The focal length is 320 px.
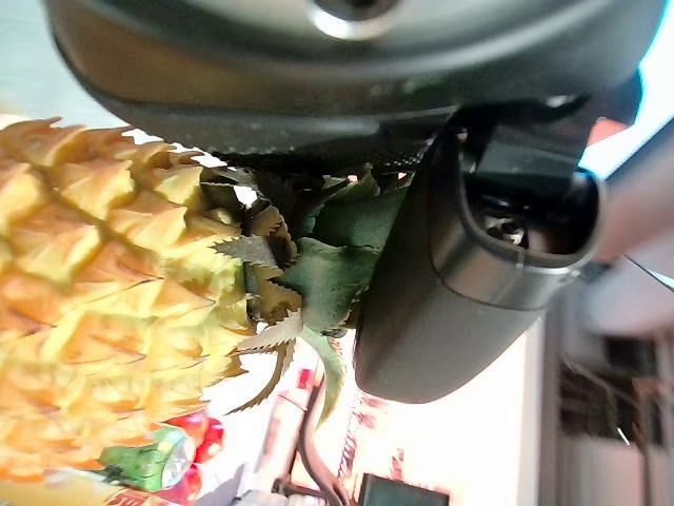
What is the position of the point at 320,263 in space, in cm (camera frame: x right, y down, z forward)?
(-0.8, -0.1, 8.5)

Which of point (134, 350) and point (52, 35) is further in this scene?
point (134, 350)

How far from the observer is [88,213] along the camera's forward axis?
84 mm

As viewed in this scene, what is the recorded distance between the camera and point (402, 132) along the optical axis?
0.200 feet

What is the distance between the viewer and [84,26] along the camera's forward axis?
0.043 metres

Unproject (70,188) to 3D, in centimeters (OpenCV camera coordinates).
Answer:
(-7.3, -2.0, 8.2)

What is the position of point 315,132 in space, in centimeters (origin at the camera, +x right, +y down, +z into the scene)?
(-0.7, -2.6, 6.1)

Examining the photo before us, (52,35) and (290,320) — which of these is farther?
(290,320)

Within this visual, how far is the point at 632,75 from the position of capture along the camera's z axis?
4.9 centimetres

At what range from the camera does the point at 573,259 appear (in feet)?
0.167

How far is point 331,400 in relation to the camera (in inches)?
4.82

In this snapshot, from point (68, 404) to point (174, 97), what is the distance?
81mm

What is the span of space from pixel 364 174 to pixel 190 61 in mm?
47

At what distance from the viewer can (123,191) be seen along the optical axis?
0.086m

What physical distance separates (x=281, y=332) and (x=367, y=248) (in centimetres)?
3.5

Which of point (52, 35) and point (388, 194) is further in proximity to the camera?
point (388, 194)

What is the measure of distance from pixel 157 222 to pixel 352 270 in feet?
0.172

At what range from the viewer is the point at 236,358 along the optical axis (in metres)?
0.099

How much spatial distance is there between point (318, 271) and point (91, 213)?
62mm

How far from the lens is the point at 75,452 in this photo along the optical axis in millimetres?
88
